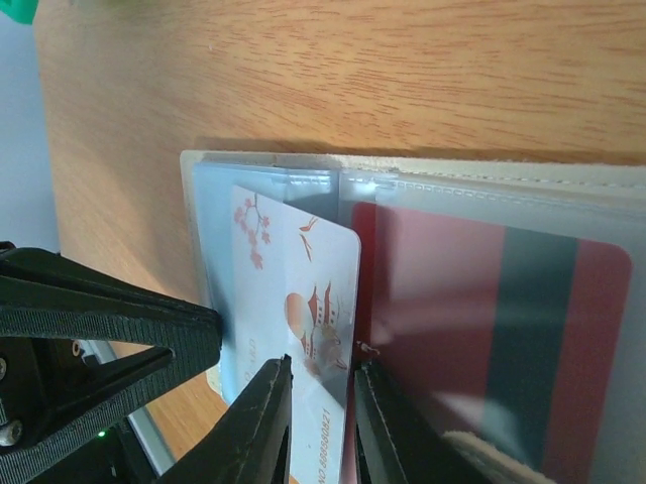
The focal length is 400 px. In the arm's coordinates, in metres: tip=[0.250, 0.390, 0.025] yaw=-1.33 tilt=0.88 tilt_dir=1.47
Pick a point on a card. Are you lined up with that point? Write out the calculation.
Card: pixel (295, 257)
Where the gripper would land if it went straight down: (334, 374)
Error right in the picture ≈ -0.014 m
Error up in the picture ≈ 0.027 m
Picture right, in the arm's axes = (cos(yaw), sin(yaw)) = (cos(-1.33), sin(-1.33)) = (0.238, -0.971)
Picture up, in the arm's axes = (-sin(yaw), cos(yaw)) = (0.971, 0.238)
Move = error right × picture right + error up × picture up = -0.014 × (0.238, -0.971) + 0.027 × (0.971, 0.238) = (0.023, 0.020) m
Goal = tip + move = (0.250, 0.390) + (0.023, 0.020) = (0.273, 0.410) m
Distance to move = √(0.023² + 0.020²) = 0.030 m
Lined up (within 0.02 m)? 0.030 ≥ 0.02, so no
